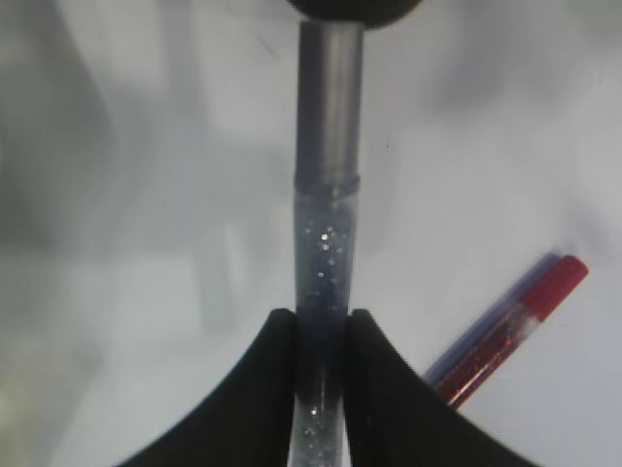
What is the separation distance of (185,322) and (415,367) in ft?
0.345

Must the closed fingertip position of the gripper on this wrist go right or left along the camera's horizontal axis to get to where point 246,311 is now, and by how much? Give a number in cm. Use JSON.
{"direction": "left", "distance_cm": 3.0}

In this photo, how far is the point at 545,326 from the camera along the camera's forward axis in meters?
0.226

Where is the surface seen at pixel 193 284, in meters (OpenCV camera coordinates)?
(-0.050, 0.029, 0.204)

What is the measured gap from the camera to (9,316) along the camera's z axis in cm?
19.6

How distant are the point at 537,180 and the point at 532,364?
86 millimetres

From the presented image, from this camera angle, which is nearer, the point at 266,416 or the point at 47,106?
the point at 266,416

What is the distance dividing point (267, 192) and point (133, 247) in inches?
2.37

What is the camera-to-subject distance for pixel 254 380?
0.085 m

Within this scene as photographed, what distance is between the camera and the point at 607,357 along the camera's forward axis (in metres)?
0.231

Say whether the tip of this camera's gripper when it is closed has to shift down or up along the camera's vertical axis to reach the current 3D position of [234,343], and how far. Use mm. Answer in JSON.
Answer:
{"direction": "down", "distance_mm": 23}

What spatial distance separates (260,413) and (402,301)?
0.492 feet

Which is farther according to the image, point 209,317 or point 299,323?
point 209,317

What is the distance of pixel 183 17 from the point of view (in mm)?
195

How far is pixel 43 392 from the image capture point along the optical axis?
20.0cm

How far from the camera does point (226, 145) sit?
0.661ft

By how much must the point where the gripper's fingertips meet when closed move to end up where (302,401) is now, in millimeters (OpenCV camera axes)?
(-4, 15, 3)

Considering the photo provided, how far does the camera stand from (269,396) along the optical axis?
3.14 inches

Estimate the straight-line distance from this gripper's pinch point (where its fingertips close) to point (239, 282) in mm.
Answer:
92

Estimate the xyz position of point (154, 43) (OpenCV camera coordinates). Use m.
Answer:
(-0.063, -0.070, 0.195)

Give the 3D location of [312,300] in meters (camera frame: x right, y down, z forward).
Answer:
(0.000, 0.020, 0.113)

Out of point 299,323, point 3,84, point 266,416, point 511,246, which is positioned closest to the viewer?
point 266,416

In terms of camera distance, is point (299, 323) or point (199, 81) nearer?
point (299, 323)

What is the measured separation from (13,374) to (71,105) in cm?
11.2

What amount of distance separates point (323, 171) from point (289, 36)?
0.120 meters

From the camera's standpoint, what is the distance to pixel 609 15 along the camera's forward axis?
0.716 feet

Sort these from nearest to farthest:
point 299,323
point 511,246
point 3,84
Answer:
1. point 299,323
2. point 3,84
3. point 511,246
